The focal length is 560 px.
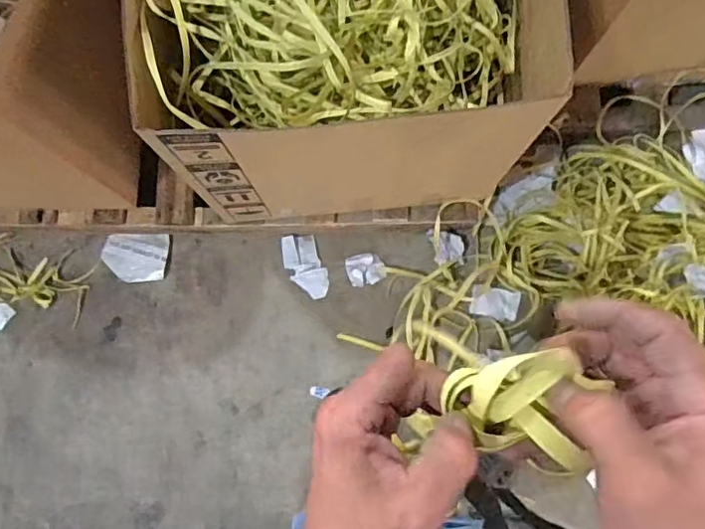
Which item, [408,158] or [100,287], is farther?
[100,287]

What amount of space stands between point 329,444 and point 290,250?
1171 millimetres

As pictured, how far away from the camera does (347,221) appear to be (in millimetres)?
1403

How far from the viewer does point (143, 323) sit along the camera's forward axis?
1.403 metres

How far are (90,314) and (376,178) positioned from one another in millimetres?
817

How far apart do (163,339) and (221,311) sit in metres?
0.165

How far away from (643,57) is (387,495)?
4.275 feet

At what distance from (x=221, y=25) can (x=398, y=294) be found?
2.464ft

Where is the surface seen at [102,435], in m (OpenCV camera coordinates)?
(-0.633, 0.433, 1.370)

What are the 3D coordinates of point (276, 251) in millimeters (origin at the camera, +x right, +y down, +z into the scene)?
(-194, -34, 1412)

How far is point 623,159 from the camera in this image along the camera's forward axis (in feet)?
4.442

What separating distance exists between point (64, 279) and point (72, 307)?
7.6 cm

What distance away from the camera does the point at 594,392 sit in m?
0.249

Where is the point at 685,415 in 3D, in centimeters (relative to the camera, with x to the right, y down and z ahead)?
(13.6, 6.2, 24.2)

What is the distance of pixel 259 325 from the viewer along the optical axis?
4.637 ft

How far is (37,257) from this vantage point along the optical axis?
1.396 metres

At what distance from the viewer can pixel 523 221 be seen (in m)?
1.373

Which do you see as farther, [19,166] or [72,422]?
[72,422]

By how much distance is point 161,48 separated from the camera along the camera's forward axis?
0.869 meters

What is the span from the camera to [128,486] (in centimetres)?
134.6
